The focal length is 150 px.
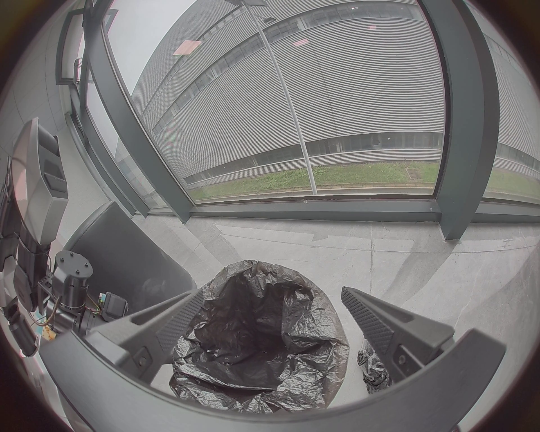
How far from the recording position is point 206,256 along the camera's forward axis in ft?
2.17

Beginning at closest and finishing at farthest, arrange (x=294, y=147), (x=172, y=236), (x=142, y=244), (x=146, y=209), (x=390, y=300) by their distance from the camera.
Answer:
(x=390, y=300) < (x=142, y=244) < (x=294, y=147) < (x=172, y=236) < (x=146, y=209)

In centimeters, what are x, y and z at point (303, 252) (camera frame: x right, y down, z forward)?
(11.8, 12.3, 48.7)

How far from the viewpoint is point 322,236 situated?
1.663 feet

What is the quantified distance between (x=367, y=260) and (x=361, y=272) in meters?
0.04

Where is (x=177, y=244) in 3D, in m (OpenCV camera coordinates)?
(-0.597, 0.182, 0.856)

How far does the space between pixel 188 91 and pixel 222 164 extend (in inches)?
15.17

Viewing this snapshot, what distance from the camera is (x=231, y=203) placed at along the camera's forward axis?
0.87m

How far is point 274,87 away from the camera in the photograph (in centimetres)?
36.8

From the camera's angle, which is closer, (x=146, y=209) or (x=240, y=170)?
(x=240, y=170)

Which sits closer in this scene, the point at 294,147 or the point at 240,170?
the point at 294,147

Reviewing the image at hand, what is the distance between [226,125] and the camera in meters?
0.53

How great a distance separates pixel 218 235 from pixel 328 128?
0.69m

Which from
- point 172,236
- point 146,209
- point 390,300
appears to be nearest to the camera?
point 390,300

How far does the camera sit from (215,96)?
454 mm

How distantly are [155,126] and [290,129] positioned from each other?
0.85 m

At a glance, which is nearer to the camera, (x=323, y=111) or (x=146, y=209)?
(x=323, y=111)

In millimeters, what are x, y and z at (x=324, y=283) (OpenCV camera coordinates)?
(160, 190, 381)

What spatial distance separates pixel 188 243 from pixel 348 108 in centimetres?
99.0

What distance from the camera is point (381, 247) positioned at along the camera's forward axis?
0.38m

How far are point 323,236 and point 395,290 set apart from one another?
11.31 inches

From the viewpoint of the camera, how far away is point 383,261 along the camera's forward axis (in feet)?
1.14

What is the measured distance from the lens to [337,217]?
1.714 feet
